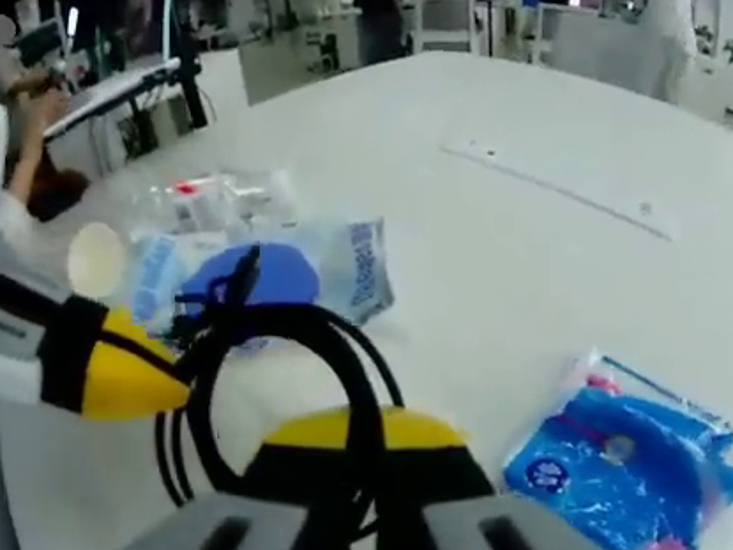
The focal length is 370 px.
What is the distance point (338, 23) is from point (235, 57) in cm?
265.3

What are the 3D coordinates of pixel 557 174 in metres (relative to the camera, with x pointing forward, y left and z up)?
(0.368, -0.217, 0.110)

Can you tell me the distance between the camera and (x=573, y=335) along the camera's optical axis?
0.720 ft

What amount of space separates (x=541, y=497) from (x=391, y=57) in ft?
12.494

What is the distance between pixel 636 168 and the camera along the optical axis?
366mm

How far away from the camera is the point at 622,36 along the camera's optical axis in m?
0.762

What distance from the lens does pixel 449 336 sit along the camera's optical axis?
23.4 centimetres

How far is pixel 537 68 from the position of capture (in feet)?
2.486

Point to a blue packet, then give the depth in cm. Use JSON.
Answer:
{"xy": [626, 464], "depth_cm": 14.0}

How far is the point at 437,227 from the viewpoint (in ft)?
1.045

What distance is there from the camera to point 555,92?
596mm

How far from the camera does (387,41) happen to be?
121.80 inches

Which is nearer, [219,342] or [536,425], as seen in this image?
[219,342]

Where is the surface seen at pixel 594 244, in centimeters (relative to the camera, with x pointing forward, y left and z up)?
(27.9, -19.8, 2.3)

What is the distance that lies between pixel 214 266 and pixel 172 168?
0.311 meters

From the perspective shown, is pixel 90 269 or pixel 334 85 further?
pixel 334 85

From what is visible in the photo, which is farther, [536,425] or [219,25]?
[219,25]

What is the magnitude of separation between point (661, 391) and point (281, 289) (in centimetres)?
27.4
